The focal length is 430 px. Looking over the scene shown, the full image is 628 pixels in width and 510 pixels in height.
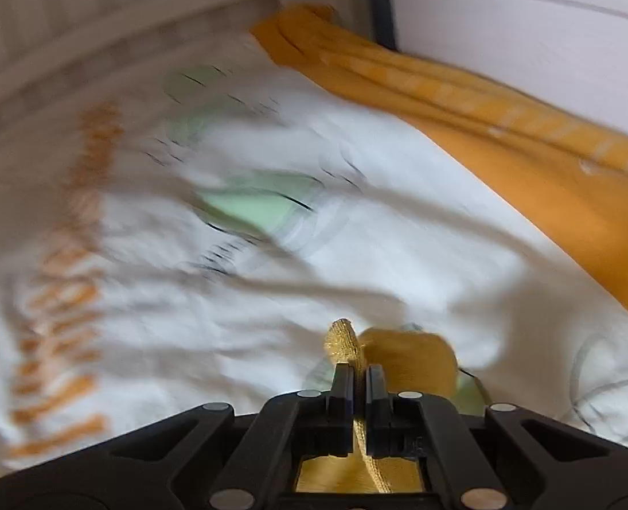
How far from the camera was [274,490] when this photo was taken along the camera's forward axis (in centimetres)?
5.9

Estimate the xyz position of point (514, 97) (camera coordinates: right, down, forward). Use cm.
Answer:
(22.4, -18.4, 42.8)

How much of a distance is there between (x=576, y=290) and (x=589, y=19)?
1.011 feet

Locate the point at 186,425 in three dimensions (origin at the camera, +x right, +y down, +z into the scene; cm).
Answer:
(-2.7, 3.5, 8.2)

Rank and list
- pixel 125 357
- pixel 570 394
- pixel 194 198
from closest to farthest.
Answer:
1. pixel 570 394
2. pixel 125 357
3. pixel 194 198

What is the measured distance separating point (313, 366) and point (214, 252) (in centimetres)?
15.1

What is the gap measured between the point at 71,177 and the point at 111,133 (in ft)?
0.476

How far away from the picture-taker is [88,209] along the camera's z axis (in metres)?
0.496

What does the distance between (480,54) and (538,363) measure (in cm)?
47.4

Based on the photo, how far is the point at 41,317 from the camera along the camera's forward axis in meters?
0.361

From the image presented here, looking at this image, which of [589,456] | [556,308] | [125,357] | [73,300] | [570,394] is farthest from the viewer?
[73,300]

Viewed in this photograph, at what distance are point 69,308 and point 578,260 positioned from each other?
0.423 metres

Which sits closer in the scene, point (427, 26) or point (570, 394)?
point (570, 394)

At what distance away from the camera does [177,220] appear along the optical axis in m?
0.406

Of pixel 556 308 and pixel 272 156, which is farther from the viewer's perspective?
pixel 272 156

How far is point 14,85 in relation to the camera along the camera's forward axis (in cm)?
77.0

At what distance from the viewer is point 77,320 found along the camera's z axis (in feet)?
1.110

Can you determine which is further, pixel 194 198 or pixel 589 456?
pixel 194 198

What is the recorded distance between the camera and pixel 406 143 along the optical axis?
371mm

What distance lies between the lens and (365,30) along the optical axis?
2.590 ft

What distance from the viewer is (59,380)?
0.949 feet

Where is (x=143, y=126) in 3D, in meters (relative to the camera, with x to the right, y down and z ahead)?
(-0.305, -0.228, 0.696)

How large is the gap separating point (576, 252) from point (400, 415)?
21.7 cm
